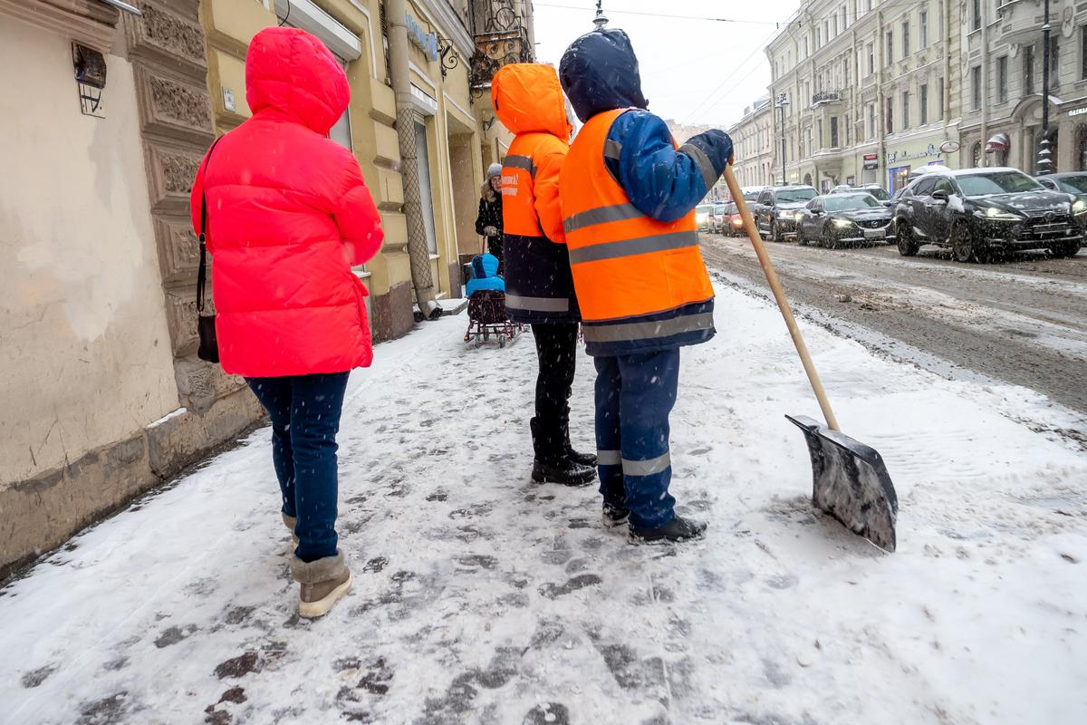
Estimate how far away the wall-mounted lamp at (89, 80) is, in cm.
332.2
